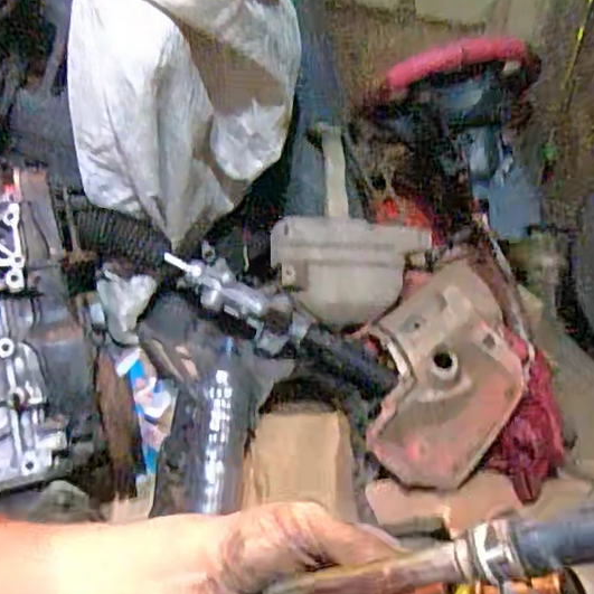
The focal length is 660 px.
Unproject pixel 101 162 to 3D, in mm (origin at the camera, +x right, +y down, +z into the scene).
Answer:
(-318, -218, 1035)

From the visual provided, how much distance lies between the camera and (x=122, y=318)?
1.20 metres

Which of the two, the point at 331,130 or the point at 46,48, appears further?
the point at 331,130

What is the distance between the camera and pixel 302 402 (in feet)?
3.79

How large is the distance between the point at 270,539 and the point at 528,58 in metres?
0.98

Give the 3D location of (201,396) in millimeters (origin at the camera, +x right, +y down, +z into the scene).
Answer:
(-154, 158, 1072)

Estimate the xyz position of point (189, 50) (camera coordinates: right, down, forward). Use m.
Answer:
(-0.159, -0.366, 0.944)

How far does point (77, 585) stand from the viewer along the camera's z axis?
0.35 m

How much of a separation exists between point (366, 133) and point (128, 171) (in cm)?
46.6

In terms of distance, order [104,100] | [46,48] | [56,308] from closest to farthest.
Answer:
[56,308]
[104,100]
[46,48]

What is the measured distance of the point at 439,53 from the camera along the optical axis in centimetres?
108.4

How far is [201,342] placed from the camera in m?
1.21

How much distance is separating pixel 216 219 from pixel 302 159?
21.9cm

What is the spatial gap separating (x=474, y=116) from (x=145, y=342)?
71.5 cm

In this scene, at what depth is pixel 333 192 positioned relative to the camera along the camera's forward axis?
1355mm

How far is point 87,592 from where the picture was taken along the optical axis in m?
0.35

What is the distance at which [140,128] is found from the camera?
101.0cm

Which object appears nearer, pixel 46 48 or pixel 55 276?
pixel 55 276

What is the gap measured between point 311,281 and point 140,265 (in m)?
0.32

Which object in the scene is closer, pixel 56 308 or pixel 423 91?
pixel 56 308

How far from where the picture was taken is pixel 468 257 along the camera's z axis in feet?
4.38

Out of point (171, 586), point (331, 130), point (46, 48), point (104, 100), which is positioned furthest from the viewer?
point (331, 130)

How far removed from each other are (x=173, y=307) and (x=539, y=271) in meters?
0.70
